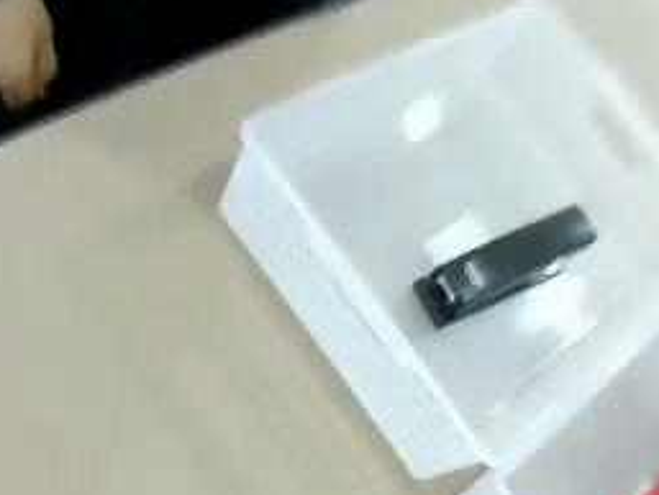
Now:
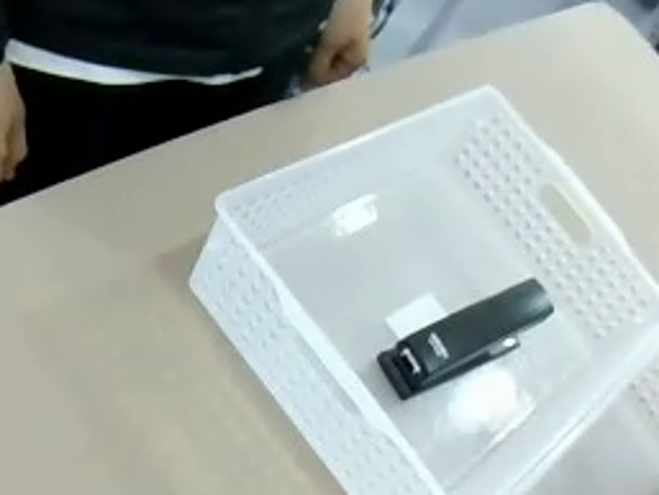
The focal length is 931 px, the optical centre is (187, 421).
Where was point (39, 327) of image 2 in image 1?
[65, 257]
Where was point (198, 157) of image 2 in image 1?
[232, 78]
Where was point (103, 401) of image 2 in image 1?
[130, 332]
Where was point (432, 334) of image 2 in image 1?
[468, 263]
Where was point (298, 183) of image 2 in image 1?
[331, 107]
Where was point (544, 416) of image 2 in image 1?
[582, 350]
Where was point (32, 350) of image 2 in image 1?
[57, 281]
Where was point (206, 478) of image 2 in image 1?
[232, 409]
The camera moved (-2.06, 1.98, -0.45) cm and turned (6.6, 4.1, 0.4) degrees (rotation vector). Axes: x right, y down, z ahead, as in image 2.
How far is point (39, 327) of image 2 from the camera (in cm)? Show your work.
Same point in image 1: (65, 257)
Lens distortion: small
Without the rotation = (65, 257) rotated by (-6.6, -4.1, -0.4) degrees = (-2, 366)
Parallax in x = -2 - 39 = -41 px
Pixels from centre = -2 - 187 = -189 px
Depth = (focal length * move right - pixels from centre * move ahead) / parallax = (931 * (-2.06) - (-189) * (-0.45)) / (-41) = (-1917.86 - 85.05) / (-41) = -2002.91 / (-41) = 48.9 cm
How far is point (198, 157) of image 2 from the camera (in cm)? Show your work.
Same point in image 1: (232, 78)
Lens distortion: too large to triangulate
Depth ≈ 58.3 cm
